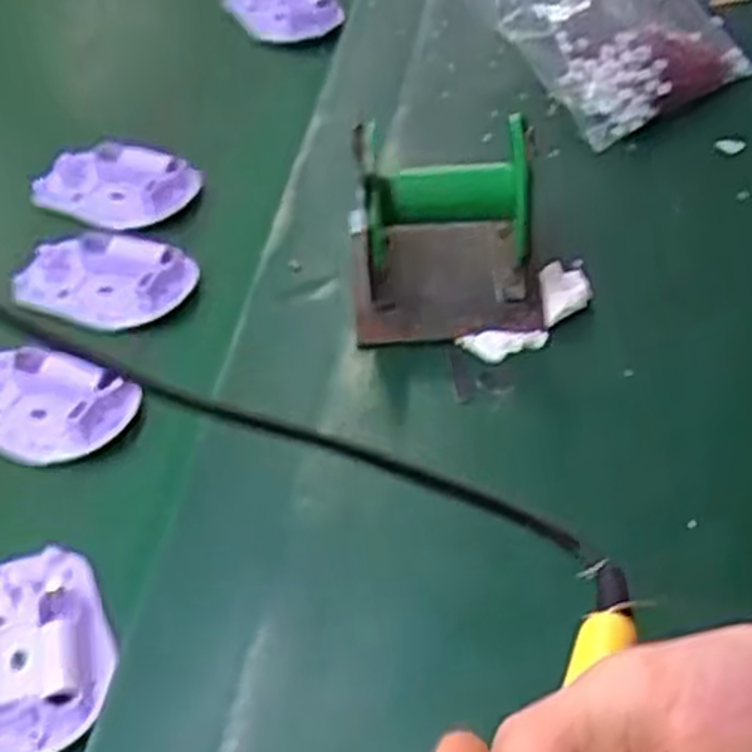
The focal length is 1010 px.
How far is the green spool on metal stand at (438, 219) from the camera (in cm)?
49.8
